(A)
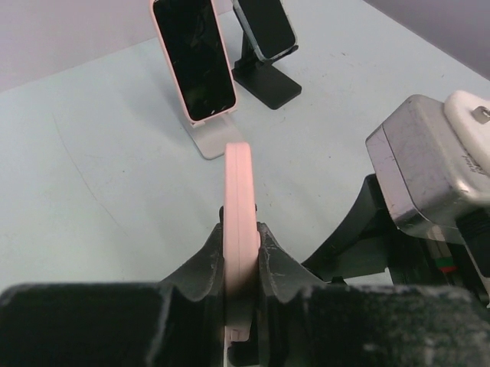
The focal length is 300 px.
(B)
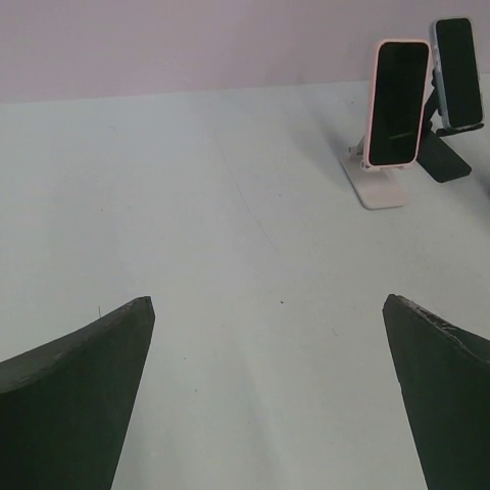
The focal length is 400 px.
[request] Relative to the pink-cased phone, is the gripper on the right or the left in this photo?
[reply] left
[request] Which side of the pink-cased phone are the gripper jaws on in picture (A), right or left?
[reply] right
